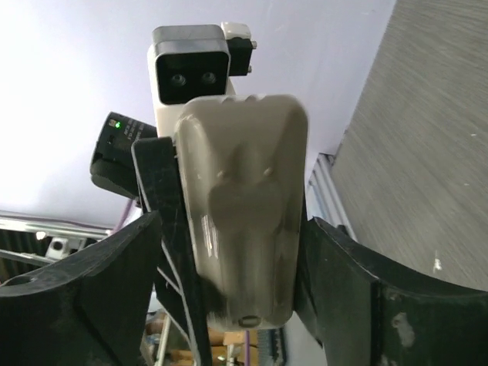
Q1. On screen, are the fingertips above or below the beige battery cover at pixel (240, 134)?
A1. Below.

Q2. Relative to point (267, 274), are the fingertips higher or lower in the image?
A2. Higher.

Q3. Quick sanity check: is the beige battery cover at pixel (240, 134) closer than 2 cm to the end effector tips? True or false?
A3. False.

